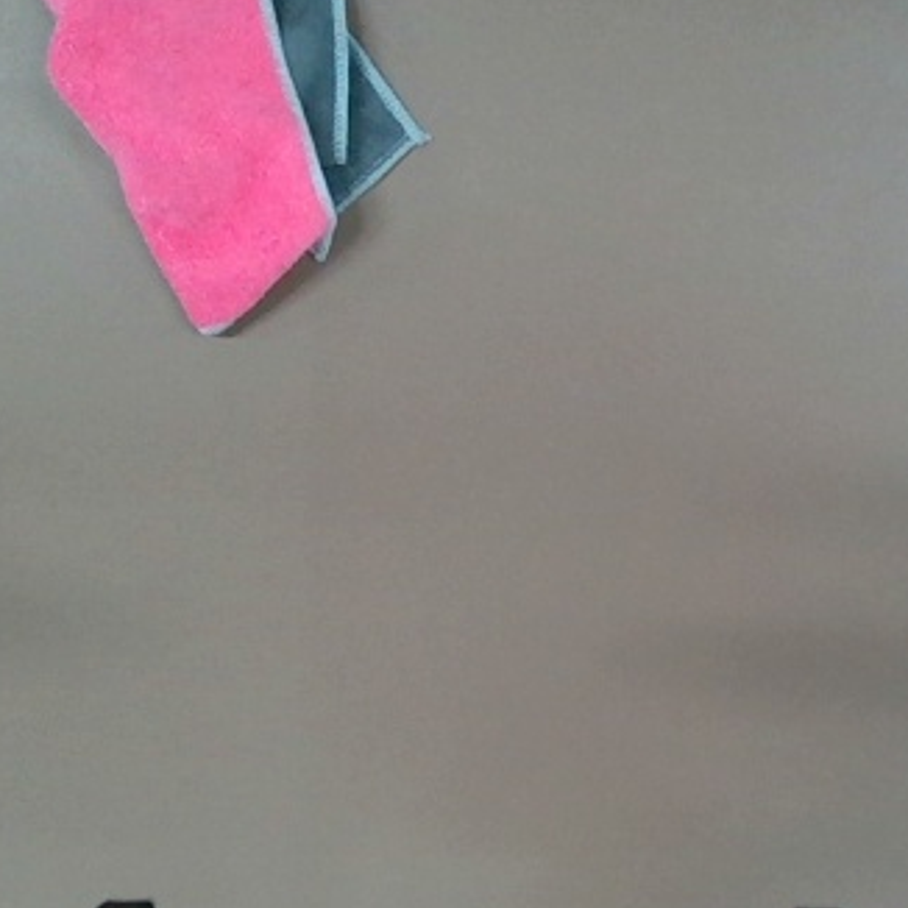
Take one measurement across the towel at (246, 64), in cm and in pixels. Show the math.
Physical size: about 13.2 cm
Endpoints: (102, 148), (348, 6)
Apparent size = sqrt((348 - 102)^2 + (148 - 6)^2) = 284 px
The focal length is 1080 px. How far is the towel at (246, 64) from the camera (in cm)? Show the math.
Depth = focal length * physical size / apparent size = 1080 * 13.2 / 284 = 50.2 cm
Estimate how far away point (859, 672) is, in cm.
61.2
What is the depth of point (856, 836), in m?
0.641
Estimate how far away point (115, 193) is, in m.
0.529
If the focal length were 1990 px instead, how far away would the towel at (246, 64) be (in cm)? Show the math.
Depth = focal length * physical size / apparent size = 1990 * 13.2 / 284 = 92.5 cm
